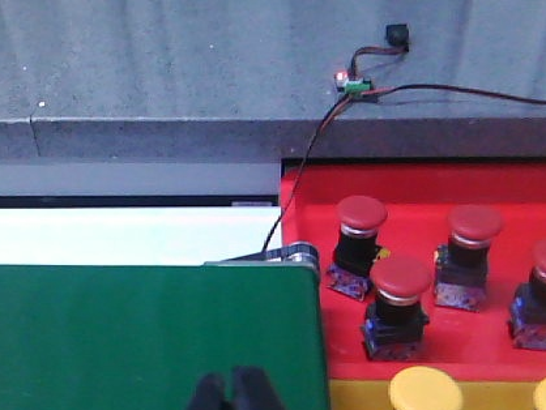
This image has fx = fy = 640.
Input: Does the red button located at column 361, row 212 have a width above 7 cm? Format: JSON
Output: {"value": false}
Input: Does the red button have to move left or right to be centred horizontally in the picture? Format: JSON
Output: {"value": "left"}
